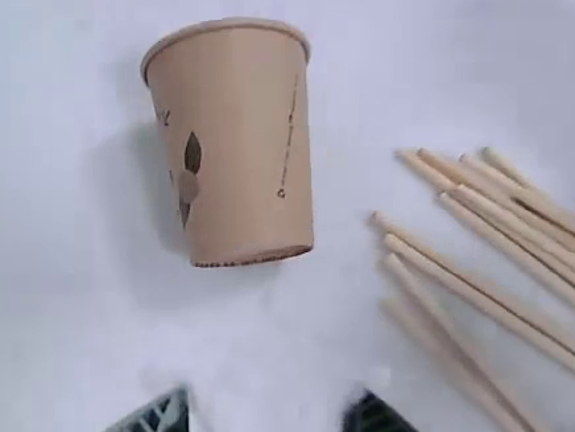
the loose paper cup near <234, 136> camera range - 0.216m
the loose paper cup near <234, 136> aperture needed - 0.056m
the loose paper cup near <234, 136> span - 0.087m
